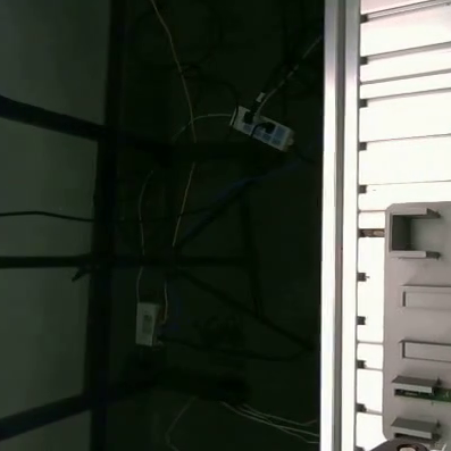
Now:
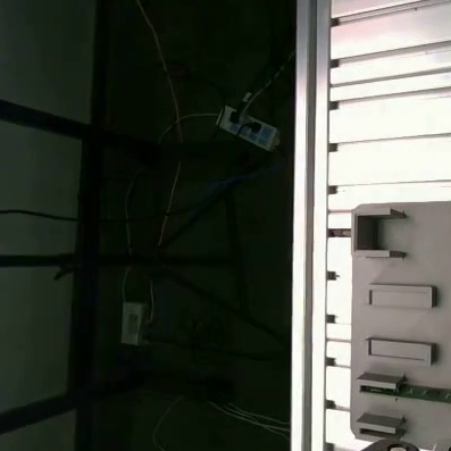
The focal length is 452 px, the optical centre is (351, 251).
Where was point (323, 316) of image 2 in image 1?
[353, 318]
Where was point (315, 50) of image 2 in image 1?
[344, 48]
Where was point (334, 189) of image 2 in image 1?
[364, 188]
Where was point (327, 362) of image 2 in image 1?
[358, 365]
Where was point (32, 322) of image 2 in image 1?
[48, 322]
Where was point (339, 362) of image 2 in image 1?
[369, 365]
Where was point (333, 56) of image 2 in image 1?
[362, 53]
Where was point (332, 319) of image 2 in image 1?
[362, 321]
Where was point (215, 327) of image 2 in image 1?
[229, 328]
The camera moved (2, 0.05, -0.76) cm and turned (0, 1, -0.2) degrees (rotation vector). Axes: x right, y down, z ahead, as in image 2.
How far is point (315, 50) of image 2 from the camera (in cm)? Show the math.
Match in image 1: (344, 48)
Lens distortion: small
With the camera's turn undone = (344, 48) rotated by (0, -1, 0.2) degrees = (337, 48)
Parallax in x = 337 − 315 = 22 px
Pixels from centre = 337 − 351 = -14 px
Depth = (focal length × move right − pixels from centre × move ahead) ÷ parallax = (452 × 2 − (-14) × (-0.76)) ÷ 22 = (904 − 10.64) ÷ 22 = 893.36 ÷ 22 = 40.6 cm
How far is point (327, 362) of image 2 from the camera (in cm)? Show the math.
Match in image 1: (358, 365)
Lens distortion: small
With the camera's turn undone = (358, 365) rotated by (0, -1, 0.2) degrees = (350, 365)
Parallax in x = 350 − 327 = 23 px
Pixels from centre = 350 − 351 = -1 px
Depth = (focal length × move right − pixels from centre × move ahead) ÷ parallax = (452 × 2 − (-1) × (-0.76)) ÷ 23 = (904 − 0.76) ÷ 23 = 903.24 ÷ 23 = 39.3 cm
